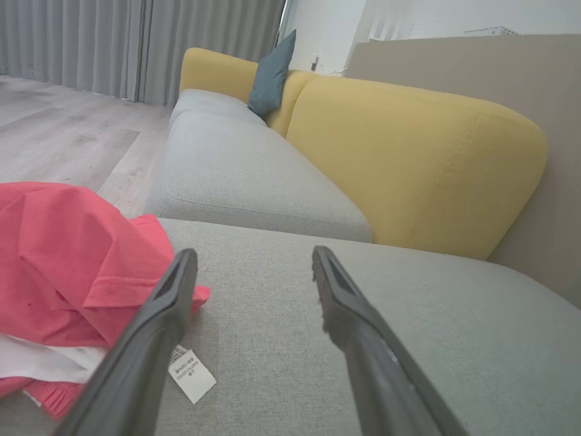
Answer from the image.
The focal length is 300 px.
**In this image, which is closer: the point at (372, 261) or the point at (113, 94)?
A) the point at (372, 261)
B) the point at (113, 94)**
A) the point at (372, 261)

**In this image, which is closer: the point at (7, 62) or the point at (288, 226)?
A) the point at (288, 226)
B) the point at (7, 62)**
A) the point at (288, 226)

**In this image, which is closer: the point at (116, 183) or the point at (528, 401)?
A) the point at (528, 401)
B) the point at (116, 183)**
A) the point at (528, 401)

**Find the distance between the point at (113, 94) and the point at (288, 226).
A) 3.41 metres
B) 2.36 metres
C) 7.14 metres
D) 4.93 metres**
A) 3.41 metres

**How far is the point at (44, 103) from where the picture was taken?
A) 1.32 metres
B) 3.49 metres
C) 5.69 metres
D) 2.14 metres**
D) 2.14 metres

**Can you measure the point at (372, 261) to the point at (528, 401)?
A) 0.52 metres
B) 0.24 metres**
B) 0.24 metres

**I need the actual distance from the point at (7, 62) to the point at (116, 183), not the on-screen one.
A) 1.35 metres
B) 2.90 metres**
B) 2.90 metres

